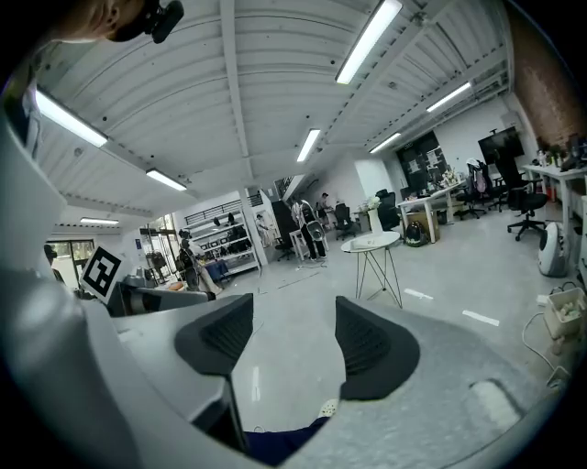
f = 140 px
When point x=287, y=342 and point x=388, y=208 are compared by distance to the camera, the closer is point x=287, y=342.
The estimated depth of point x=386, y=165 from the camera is 4.3 m.
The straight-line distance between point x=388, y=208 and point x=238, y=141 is 3.3 m.
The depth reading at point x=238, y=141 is 2.3 m.
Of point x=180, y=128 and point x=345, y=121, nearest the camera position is point x=180, y=128.
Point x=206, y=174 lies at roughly 3.1 m from the camera.
